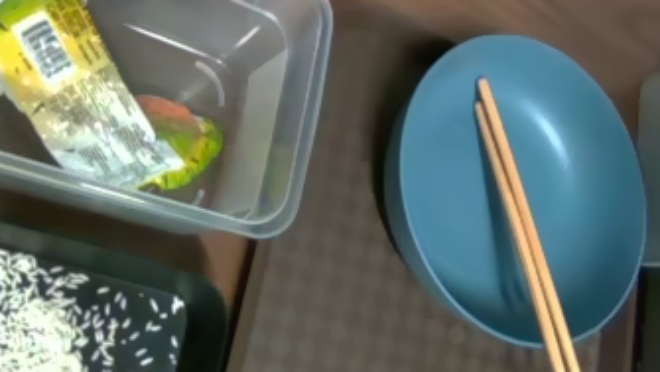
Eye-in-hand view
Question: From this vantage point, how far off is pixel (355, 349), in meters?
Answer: Looks like 0.406 meters.

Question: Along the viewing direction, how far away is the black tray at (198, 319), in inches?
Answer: It's roughly 14.1 inches from the lens.

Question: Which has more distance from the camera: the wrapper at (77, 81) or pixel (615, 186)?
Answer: Probably pixel (615, 186).

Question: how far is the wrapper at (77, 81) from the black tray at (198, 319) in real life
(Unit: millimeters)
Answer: Approximately 148 millimeters.

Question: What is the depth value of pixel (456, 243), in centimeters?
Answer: 45.6 centimeters from the camera.

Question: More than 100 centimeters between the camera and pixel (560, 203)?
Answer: Nope.

